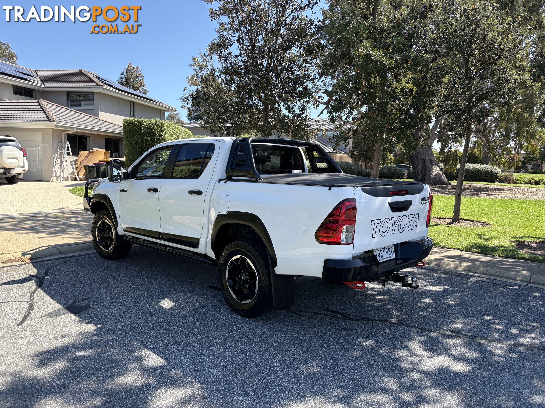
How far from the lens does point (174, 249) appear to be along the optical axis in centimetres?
523

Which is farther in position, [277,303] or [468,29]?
[468,29]

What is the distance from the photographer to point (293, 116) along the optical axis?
11367mm

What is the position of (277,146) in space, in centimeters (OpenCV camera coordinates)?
(7, -78, 534)

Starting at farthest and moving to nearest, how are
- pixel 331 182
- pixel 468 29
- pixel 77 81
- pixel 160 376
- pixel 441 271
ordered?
pixel 77 81 > pixel 468 29 > pixel 441 271 > pixel 331 182 > pixel 160 376

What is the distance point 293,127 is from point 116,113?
20138mm

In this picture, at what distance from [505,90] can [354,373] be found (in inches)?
310

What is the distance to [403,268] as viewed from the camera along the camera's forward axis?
13.8ft

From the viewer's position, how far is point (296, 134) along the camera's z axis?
11.6m

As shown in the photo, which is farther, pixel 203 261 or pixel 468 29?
pixel 468 29

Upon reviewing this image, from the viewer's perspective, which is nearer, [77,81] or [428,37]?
[428,37]

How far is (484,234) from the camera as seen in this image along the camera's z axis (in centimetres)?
894

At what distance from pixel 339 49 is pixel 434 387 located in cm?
787

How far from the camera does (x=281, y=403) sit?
283 centimetres

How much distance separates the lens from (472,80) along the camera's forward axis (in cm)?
902

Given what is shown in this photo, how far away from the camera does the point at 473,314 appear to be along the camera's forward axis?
14.9ft

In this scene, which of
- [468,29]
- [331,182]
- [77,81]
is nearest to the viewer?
[331,182]

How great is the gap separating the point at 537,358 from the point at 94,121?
25.1 metres

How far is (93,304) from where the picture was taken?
459 cm

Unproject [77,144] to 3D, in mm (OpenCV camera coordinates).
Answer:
(-11198, -3421, 22656)

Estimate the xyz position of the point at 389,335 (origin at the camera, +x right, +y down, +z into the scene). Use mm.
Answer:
(1188, 1331, 3986)

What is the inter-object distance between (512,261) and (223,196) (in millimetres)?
5252

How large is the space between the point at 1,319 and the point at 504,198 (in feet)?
60.1
